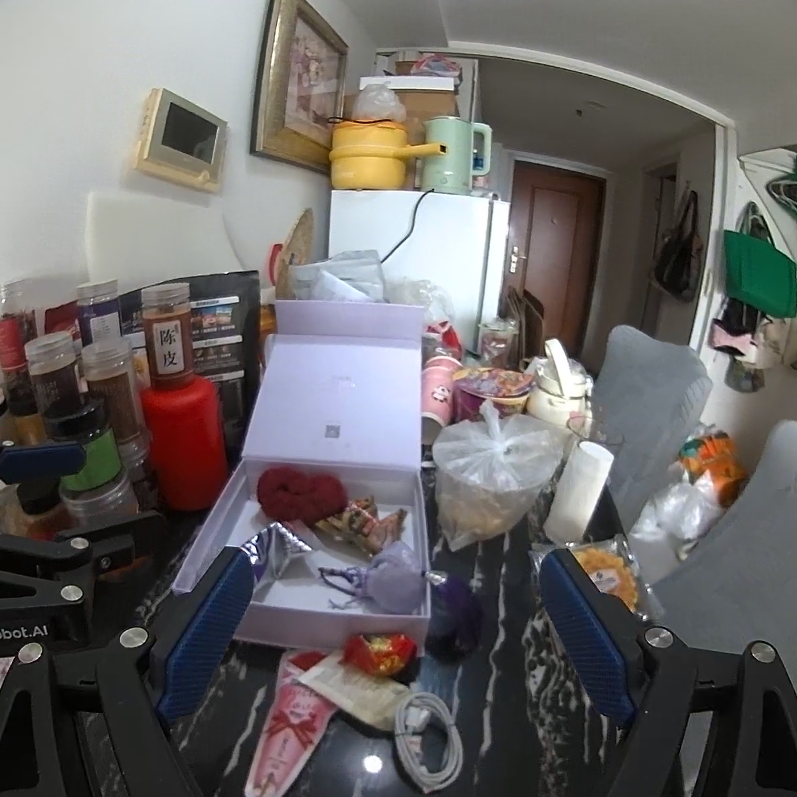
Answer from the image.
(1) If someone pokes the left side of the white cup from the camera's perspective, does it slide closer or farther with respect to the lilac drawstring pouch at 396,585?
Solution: Farther.
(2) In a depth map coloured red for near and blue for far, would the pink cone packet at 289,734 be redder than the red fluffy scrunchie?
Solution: Yes.
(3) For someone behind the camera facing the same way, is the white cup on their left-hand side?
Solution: No.
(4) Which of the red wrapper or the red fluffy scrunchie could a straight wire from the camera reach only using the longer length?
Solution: The red fluffy scrunchie.
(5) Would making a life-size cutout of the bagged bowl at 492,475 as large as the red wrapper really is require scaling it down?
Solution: Yes.
